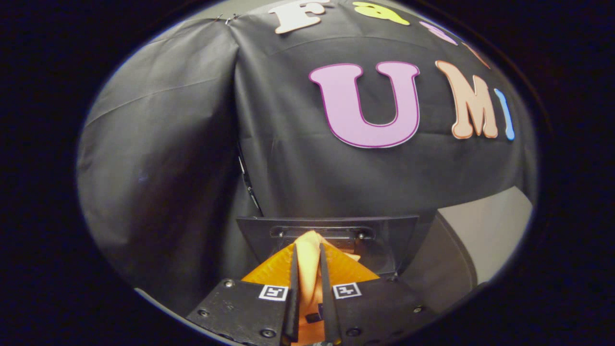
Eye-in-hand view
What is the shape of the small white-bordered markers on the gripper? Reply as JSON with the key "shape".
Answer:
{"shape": "square"}
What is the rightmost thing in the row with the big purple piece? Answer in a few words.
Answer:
A blue letter I
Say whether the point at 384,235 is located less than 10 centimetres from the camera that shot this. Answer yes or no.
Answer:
no
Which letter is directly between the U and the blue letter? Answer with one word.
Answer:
M
